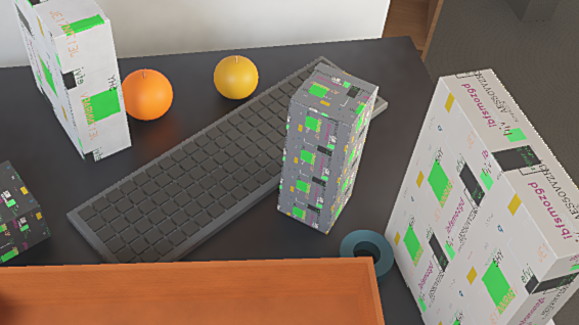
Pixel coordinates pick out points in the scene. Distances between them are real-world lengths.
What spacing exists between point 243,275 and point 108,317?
15.2cm

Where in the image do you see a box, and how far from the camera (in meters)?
(488, 229), 0.535 meters

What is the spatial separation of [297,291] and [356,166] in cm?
16.1

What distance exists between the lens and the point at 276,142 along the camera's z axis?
828 millimetres

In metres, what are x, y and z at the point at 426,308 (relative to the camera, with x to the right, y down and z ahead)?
(0.147, 0.157, 0.689)

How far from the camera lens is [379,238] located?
2.438 ft

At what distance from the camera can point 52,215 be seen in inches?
29.55

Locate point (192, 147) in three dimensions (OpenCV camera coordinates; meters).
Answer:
(-0.124, -0.019, 0.810)

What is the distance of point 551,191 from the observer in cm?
49.0

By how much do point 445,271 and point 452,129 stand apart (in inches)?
6.01

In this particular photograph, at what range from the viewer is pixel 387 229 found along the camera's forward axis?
755 millimetres

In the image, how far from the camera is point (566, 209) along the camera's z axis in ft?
1.577

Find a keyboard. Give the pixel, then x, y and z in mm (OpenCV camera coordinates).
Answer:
[195,183], at (-115, 26, 775)

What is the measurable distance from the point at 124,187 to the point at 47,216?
0.094m

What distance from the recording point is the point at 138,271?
63.6 centimetres

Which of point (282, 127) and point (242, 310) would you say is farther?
point (282, 127)

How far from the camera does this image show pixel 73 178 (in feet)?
2.579
